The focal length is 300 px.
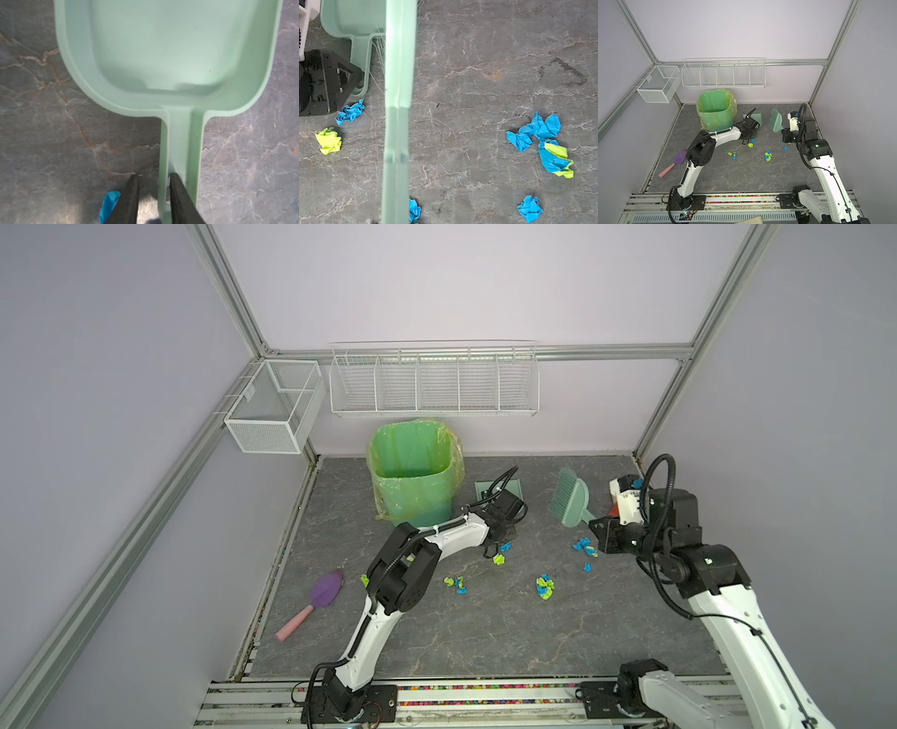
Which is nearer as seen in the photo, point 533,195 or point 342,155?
point 533,195

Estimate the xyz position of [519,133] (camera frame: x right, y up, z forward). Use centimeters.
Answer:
(7.4, -2.0, 35.4)

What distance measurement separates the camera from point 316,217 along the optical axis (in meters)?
0.36

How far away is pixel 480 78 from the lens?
1.266ft

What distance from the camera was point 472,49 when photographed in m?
0.40

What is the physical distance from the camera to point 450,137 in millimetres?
372

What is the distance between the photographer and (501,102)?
376 mm

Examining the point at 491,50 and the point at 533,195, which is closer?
the point at 533,195

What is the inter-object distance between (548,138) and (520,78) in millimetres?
71

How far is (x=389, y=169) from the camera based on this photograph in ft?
0.30

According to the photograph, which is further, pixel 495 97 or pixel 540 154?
pixel 495 97

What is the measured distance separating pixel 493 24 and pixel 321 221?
31.9 cm

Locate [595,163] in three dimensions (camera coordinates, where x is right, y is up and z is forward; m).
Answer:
(0.145, -0.046, 0.349)

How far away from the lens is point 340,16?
0.40m

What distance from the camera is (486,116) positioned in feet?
1.23

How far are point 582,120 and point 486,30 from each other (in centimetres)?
14.7

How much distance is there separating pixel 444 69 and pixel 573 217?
7.95 inches

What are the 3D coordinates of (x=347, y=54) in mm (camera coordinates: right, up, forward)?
(-150, 81, 418)

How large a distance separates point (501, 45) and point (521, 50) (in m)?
0.02

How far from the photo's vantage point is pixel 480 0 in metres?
0.41

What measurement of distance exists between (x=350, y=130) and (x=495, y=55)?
209 mm
